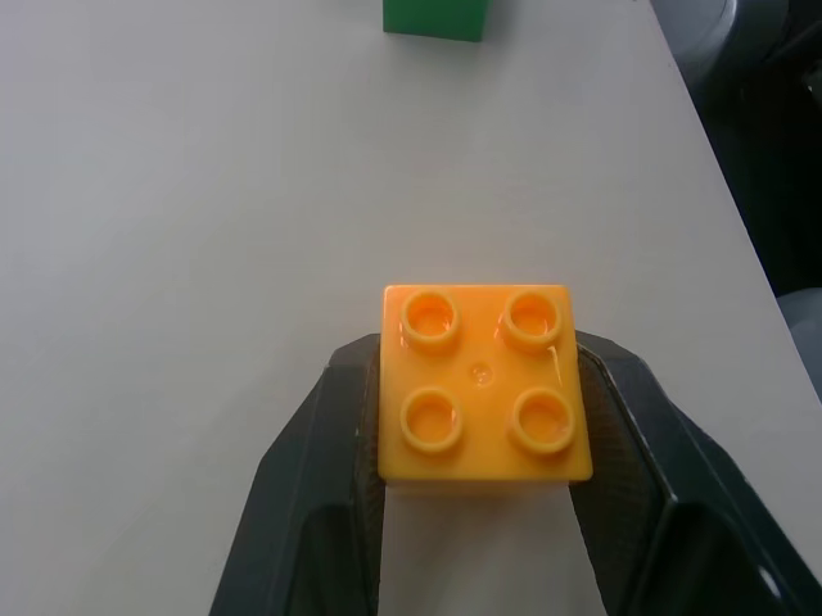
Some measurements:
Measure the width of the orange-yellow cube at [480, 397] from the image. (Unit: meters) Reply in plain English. From the image, the width of the orange-yellow cube at [480, 397] is estimated at 0.032 m.
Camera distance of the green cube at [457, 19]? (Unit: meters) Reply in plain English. In camera coordinates, the green cube at [457, 19] has a depth of 0.149 m.
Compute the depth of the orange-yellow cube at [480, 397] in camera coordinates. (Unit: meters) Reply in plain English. From the lens, the orange-yellow cube at [480, 397] is about 0.082 m away.
